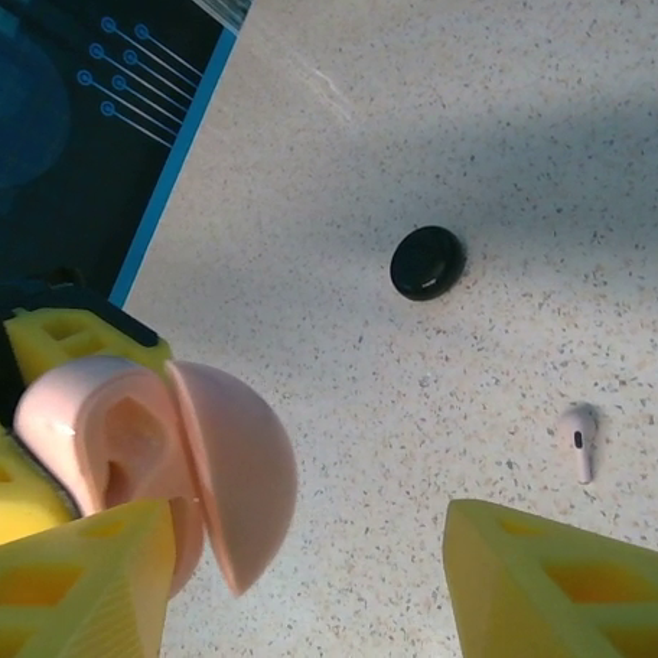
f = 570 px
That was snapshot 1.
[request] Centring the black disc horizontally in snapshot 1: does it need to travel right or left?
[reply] left
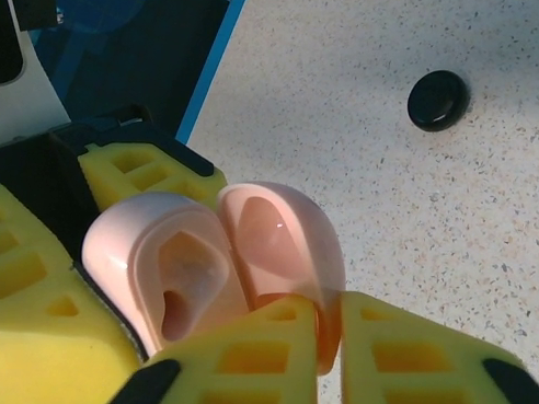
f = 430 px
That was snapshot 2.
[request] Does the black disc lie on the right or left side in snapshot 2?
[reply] right
